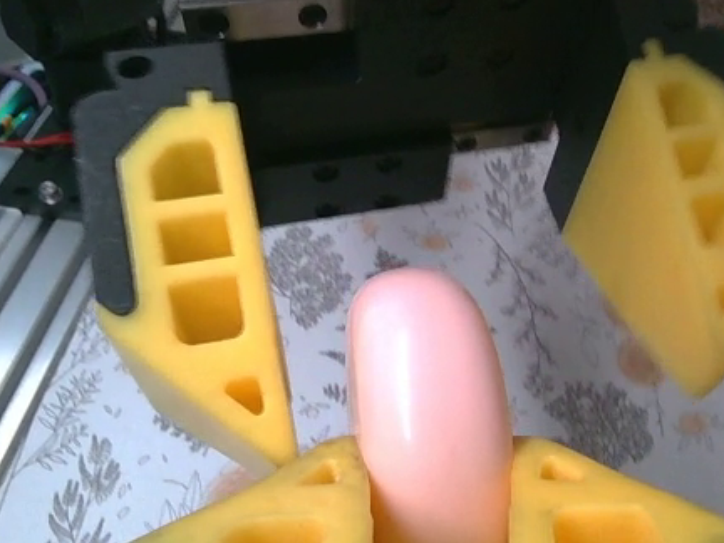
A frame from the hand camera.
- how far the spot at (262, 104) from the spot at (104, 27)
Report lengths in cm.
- 28.8 centimeters
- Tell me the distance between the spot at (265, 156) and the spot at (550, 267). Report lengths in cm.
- 29.7 centimeters
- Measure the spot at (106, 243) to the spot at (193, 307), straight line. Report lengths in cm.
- 1.6 centimeters
